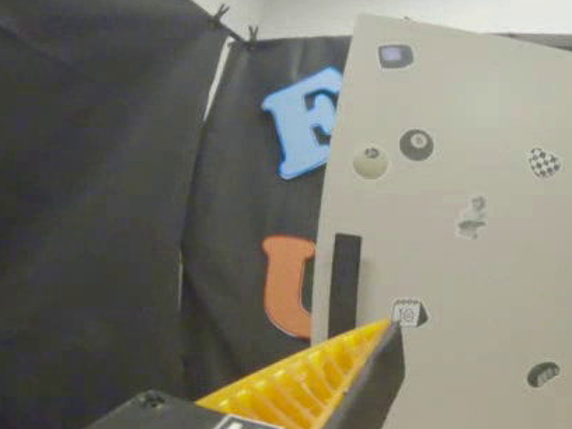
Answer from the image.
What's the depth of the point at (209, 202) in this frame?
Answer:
around 51 in
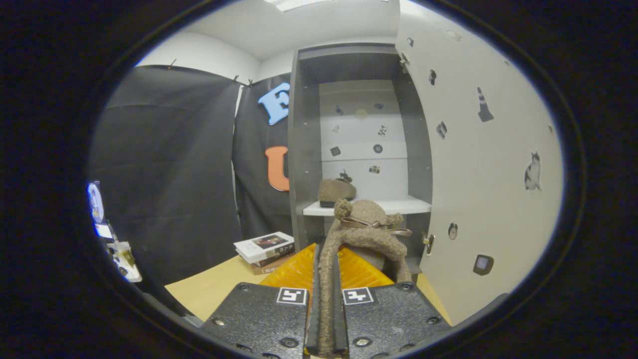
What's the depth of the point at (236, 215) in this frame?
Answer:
around 37 in
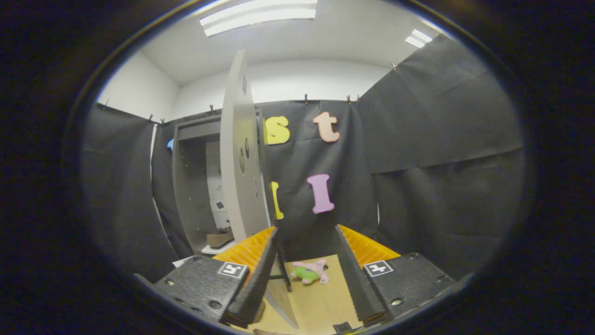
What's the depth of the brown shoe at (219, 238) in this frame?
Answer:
around 22 in
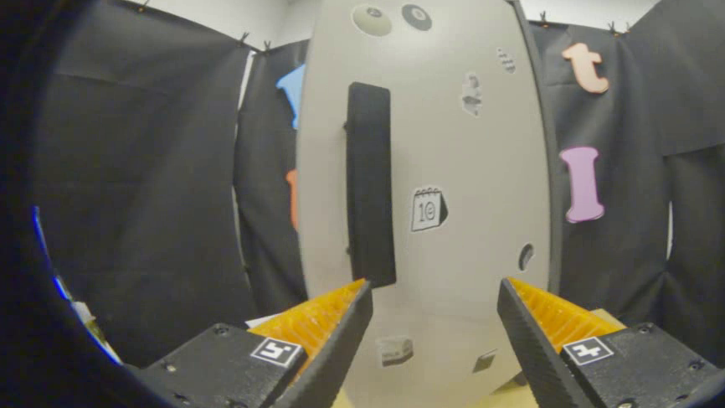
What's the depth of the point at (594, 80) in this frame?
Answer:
around 26 in
